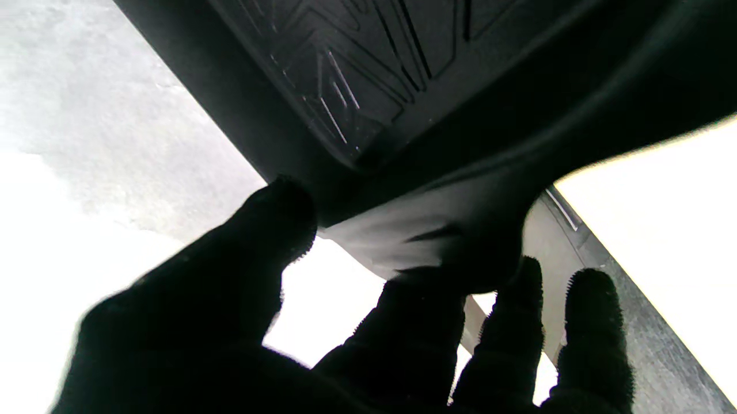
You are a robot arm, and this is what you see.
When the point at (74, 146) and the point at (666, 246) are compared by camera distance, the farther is the point at (666, 246).
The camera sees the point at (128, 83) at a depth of 19.6 cm.
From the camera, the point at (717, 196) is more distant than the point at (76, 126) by 3.0 cm.
